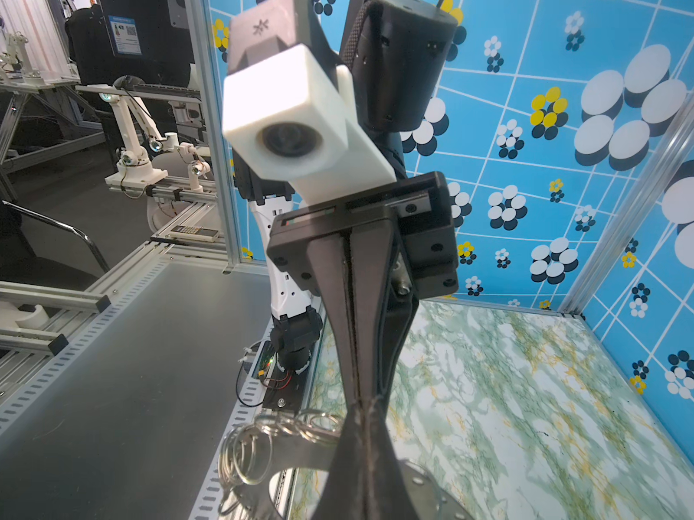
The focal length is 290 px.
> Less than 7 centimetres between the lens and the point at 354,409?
No.
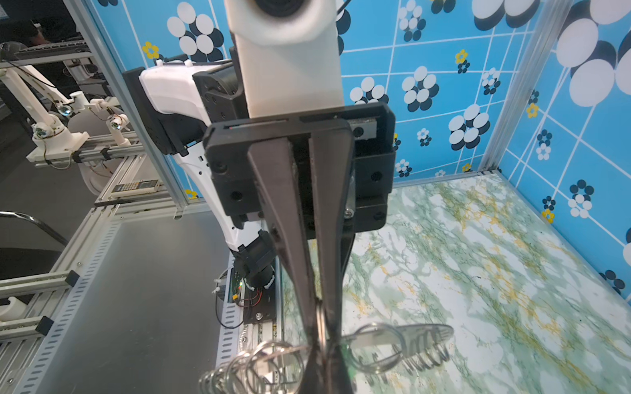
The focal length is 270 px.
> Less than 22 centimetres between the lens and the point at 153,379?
No.
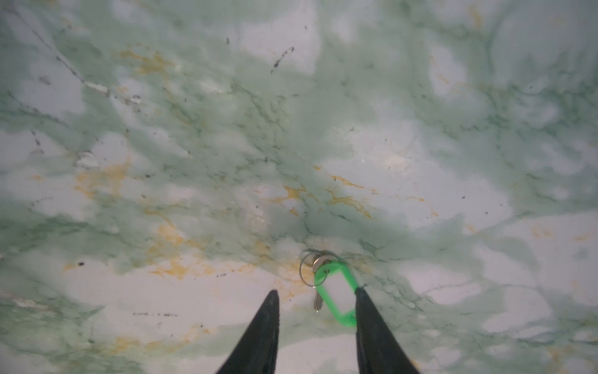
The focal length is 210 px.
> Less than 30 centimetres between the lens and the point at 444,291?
Yes.
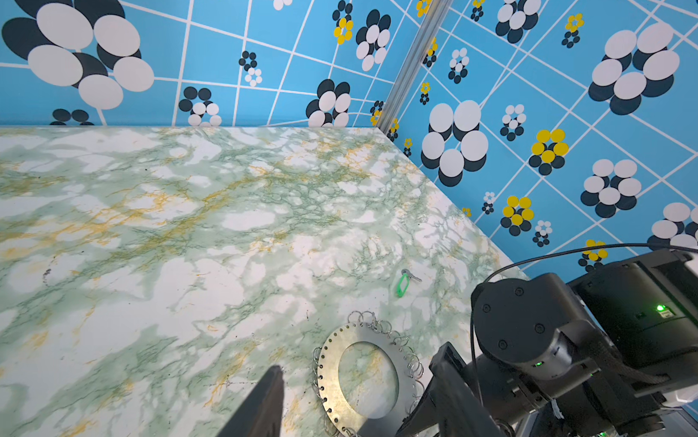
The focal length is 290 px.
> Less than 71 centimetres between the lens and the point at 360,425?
Yes.
